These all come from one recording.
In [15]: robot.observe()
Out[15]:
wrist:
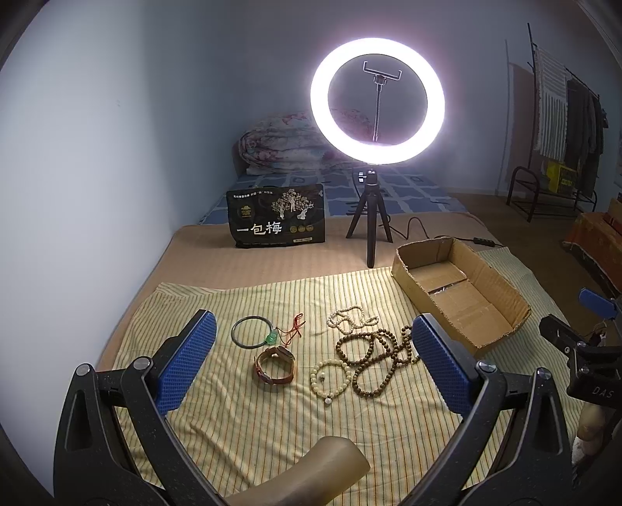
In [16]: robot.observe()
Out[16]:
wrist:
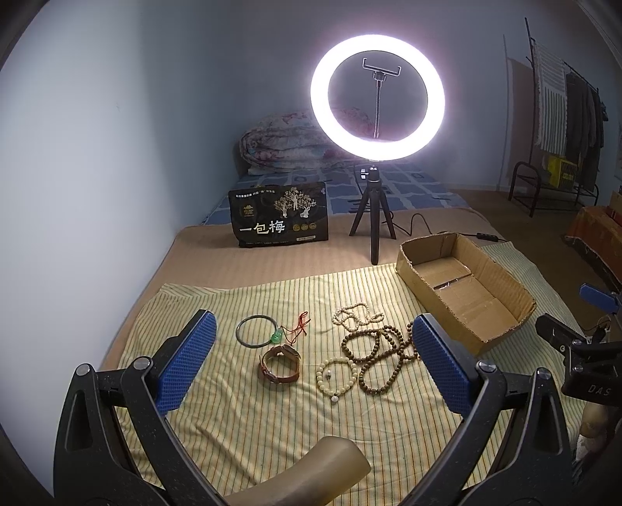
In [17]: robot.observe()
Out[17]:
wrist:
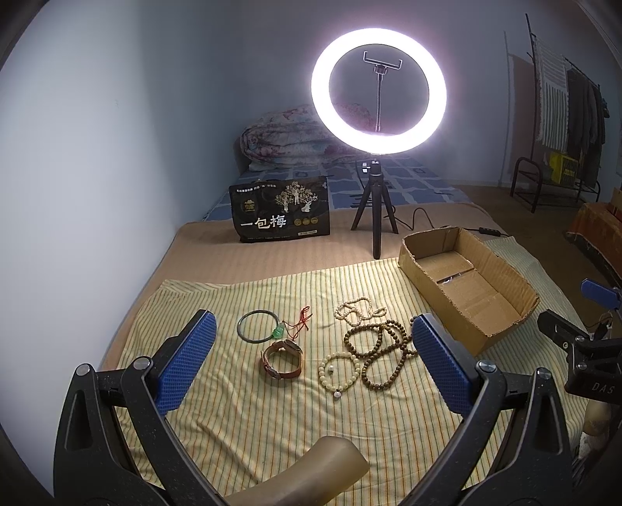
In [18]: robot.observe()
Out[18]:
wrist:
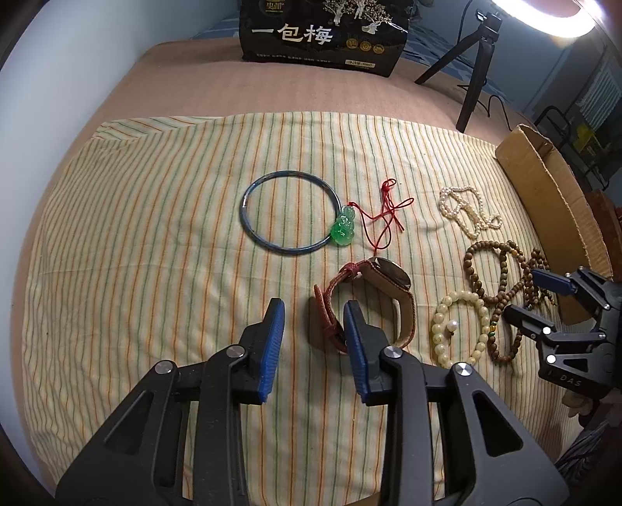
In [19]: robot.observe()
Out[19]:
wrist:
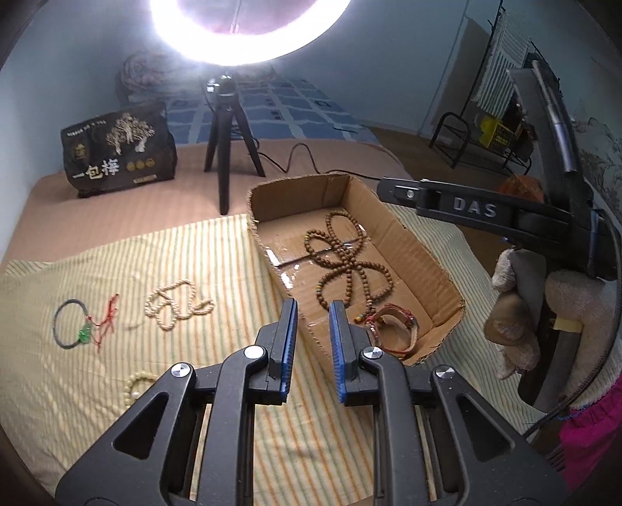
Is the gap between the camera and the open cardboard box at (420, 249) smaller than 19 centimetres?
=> Nope
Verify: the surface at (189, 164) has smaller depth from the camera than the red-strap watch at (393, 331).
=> Nope
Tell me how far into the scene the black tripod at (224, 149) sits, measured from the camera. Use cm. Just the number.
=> 31.0
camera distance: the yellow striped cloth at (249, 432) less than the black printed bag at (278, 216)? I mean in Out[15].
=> Yep
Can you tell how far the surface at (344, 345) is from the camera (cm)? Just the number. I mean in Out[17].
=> 33.2
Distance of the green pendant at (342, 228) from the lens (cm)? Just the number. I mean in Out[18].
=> 16.0
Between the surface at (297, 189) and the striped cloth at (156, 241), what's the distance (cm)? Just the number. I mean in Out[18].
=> 11.1
